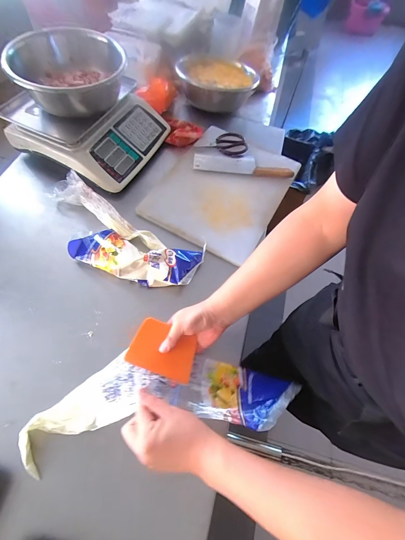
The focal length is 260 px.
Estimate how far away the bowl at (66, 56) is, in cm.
67.9
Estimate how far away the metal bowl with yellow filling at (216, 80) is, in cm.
94.9
